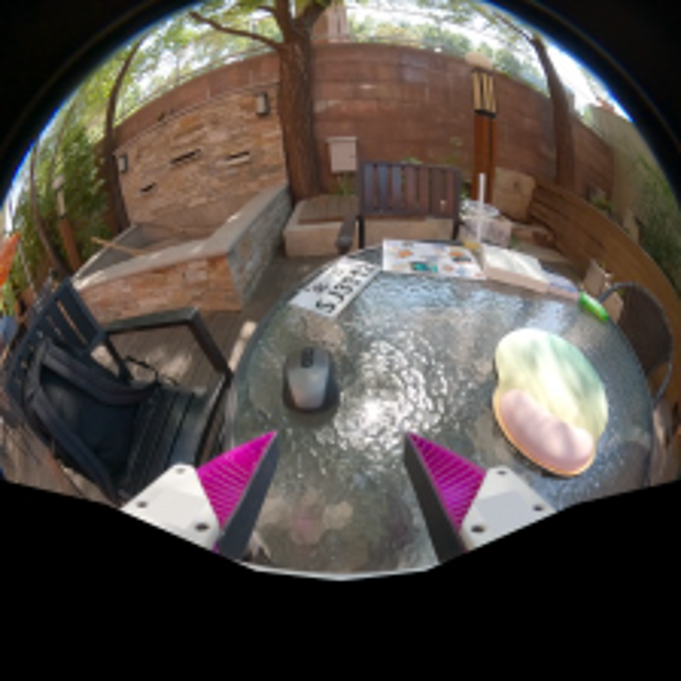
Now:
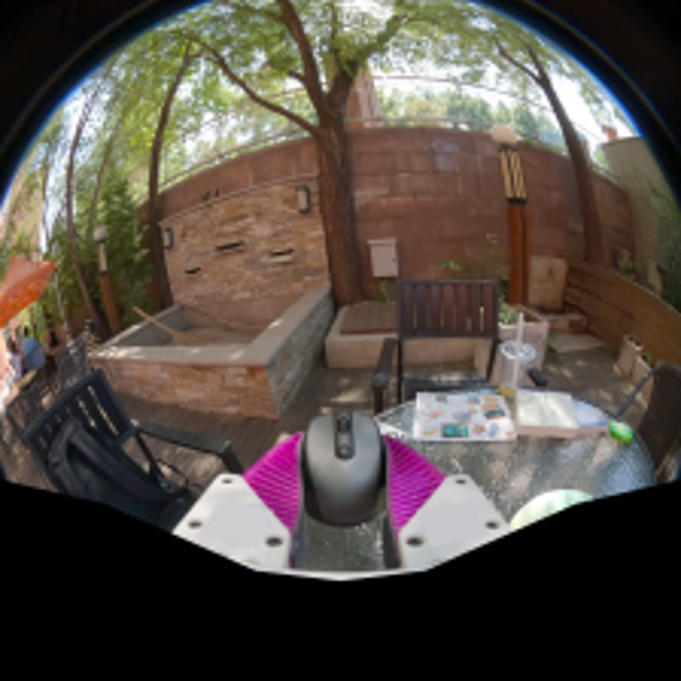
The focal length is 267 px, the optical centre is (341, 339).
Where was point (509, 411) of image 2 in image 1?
[476, 260]
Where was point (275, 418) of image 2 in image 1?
[238, 308]
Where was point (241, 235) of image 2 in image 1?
[197, 144]
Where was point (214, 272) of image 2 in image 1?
[169, 184]
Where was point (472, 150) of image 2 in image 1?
[444, 69]
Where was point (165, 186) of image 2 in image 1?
[120, 120]
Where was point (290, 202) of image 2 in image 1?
[247, 107]
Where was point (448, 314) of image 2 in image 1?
[409, 194]
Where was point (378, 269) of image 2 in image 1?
[336, 164]
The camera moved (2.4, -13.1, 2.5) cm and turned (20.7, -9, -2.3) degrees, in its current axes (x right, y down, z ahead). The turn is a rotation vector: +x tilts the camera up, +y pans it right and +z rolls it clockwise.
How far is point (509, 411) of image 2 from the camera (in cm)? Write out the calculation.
In image 1: (476, 260)
Lens distortion: too large to triangulate
Estimated depth ≈ 47.1 cm
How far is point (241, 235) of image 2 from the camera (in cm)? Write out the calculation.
In image 1: (197, 144)
Lens distortion: too large to triangulate
Estimated depth ≈ 314.0 cm
